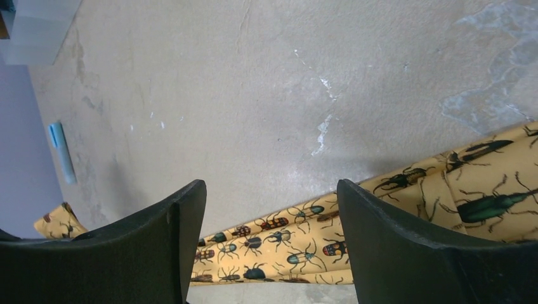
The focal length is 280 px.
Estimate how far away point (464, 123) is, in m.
0.127
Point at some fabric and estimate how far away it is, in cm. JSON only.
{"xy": [467, 189], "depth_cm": 12.2}
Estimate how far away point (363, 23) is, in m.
0.144
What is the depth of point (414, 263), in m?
0.068
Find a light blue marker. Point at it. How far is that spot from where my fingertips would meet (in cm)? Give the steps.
Where the fingertips would meet: at (271, 184), depth ≈ 15.0 cm
Light blue marker: at (54, 126), depth ≈ 49.3 cm
Forward = object depth − fingertip depth = 49.3 − 15.0 = 34.3 cm
Right of the fingertips ≈ -39.6 cm
Down from the fingertips ≈ -6.9 cm
Total distance = √(forward² + right² + down²) = √(34.3² + (-39.6)² + (-6.9)²) = 52.8 cm
